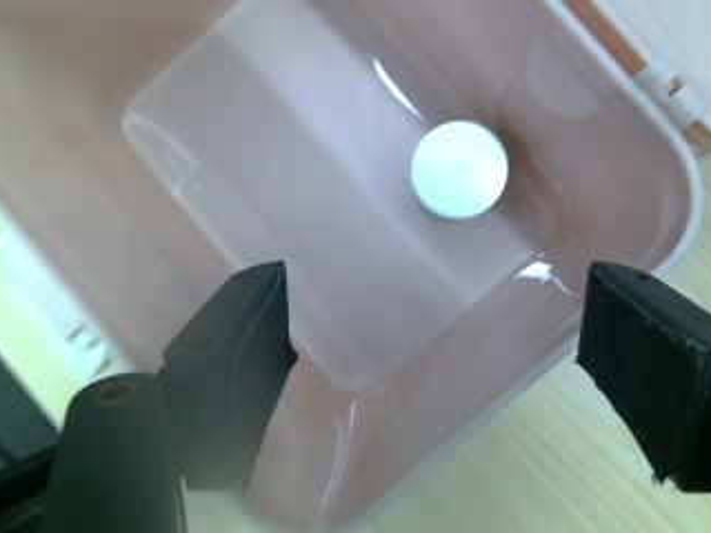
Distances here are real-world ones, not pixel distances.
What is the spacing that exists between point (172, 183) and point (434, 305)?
15.7 centimetres

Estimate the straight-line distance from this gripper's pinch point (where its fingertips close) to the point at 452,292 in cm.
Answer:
14.8

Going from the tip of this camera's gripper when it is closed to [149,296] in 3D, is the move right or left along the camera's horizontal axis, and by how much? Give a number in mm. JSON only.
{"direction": "left", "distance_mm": 91}

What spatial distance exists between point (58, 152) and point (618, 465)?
304mm

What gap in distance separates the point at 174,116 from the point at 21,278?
15.0 cm

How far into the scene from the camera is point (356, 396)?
263 mm

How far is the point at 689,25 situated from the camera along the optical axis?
149 mm

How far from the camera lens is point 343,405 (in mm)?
264

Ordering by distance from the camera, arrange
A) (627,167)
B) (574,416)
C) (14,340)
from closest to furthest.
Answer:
1. (627,167)
2. (574,416)
3. (14,340)

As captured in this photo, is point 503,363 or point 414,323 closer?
point 503,363

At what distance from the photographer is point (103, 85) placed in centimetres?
25.0

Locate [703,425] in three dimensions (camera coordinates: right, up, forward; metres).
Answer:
(0.050, -0.023, 0.066)

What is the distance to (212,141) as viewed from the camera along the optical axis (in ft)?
0.878

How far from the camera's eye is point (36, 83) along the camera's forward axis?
211 mm

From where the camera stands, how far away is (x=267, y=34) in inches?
10.31

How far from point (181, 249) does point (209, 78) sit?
0.323ft

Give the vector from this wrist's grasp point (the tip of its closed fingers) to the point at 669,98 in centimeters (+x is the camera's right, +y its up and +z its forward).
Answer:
(6.4, 5.0, 0.8)

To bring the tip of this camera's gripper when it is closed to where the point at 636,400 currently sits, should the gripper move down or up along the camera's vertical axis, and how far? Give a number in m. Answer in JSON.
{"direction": "down", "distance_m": 0.017}

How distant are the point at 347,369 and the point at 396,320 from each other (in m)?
0.038

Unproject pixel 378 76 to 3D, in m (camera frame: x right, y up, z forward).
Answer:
(0.013, 0.101, 0.255)

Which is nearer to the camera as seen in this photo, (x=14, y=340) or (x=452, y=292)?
(x=452, y=292)

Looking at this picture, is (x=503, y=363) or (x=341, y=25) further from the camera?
(x=341, y=25)

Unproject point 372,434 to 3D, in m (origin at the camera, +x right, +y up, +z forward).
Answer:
(0.009, -0.088, 0.253)

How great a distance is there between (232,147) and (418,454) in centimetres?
19.4

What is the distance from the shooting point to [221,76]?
266 millimetres

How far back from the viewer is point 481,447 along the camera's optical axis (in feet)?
0.840

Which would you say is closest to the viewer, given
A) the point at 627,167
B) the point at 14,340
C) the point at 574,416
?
the point at 627,167
